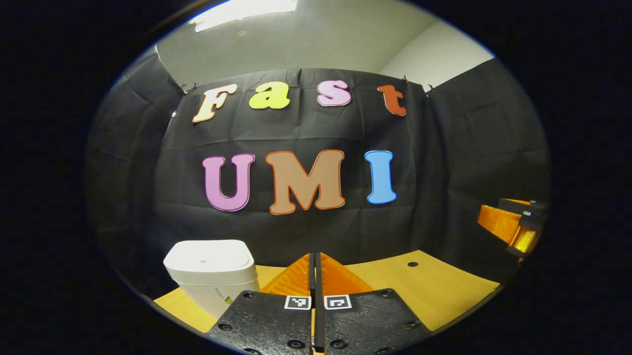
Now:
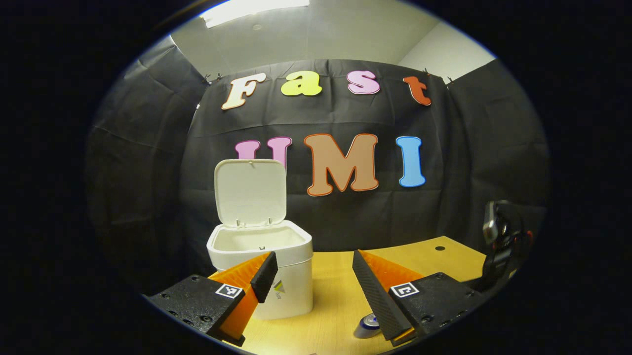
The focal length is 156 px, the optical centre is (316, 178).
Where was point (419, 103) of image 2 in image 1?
[393, 114]
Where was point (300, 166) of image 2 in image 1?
[263, 184]
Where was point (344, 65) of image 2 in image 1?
[316, 74]
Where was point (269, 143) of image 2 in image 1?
[233, 159]
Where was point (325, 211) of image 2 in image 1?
[289, 229]
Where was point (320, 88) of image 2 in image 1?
[287, 101]
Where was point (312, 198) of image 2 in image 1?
[275, 216]
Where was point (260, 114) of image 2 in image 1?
[227, 128]
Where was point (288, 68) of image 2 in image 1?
[259, 79]
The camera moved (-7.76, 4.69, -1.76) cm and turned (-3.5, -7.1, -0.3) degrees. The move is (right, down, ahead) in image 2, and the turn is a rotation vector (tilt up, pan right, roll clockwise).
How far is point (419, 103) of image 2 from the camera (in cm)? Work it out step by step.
In image 1: (393, 114)
Lens distortion: too large to triangulate
Depth by eye ≈ 60.0 cm
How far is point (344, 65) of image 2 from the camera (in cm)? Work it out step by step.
In image 1: (316, 74)
Lens distortion: too large to triangulate
Depth by eye ≈ 69.3 cm
